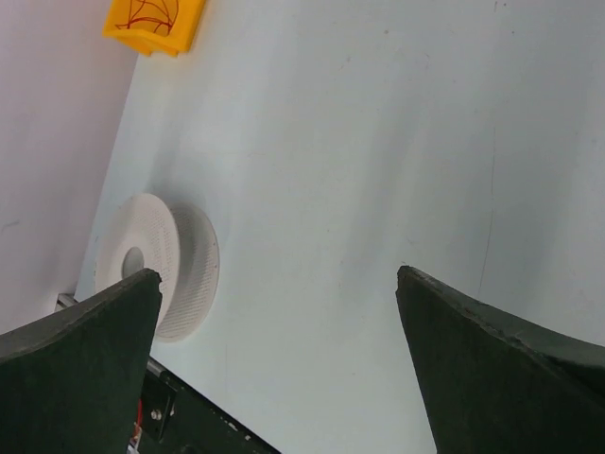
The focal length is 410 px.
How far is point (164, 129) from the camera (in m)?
0.661
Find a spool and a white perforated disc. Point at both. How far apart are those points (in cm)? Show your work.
Spool: at (157, 238), depth ≈ 50.5 cm
White perforated disc: at (199, 271), depth ≈ 54.5 cm
Offset in the image plane ≈ 6.4 cm
Depth offset = 54.5 - 50.5 = 4.0 cm
Distance = √(offset in the image plane² + depth offset²) = √(6.4² + 4.0²) = 7.5 cm
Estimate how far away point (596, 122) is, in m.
0.296
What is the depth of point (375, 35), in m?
0.432
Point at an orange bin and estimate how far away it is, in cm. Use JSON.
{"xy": [151, 24], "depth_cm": 65.9}
